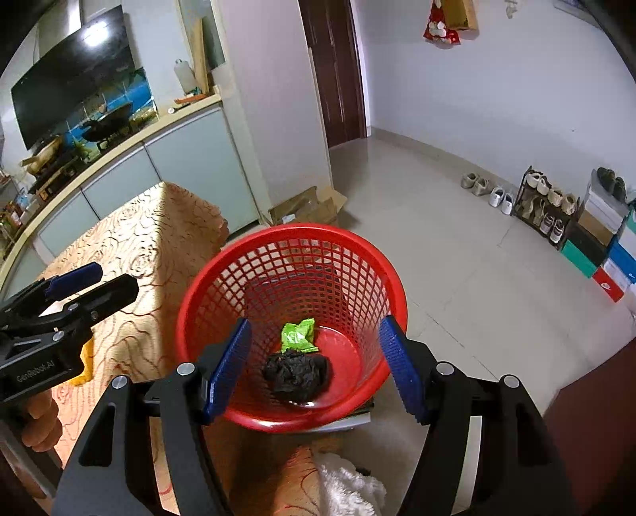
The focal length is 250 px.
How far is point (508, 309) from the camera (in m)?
0.776
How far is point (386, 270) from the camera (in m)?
0.205
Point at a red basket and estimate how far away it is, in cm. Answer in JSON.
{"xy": [292, 273], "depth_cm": 30.0}
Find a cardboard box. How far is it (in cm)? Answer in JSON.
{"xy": [314, 206], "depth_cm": 100.5}
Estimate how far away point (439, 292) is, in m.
0.908
